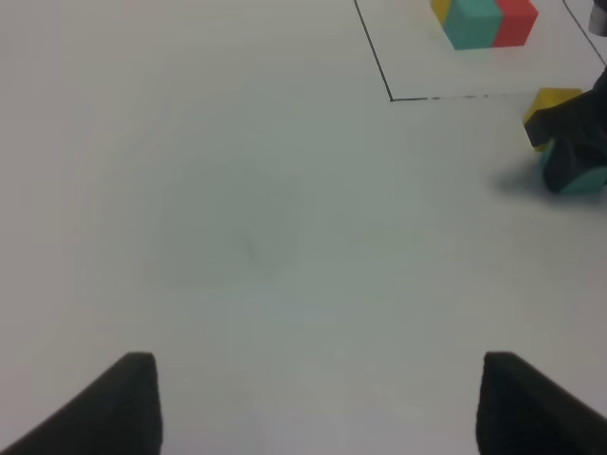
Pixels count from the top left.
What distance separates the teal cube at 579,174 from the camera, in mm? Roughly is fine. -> It's roughly 437 mm from the lens.
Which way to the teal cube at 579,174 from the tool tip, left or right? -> I'm going with right.
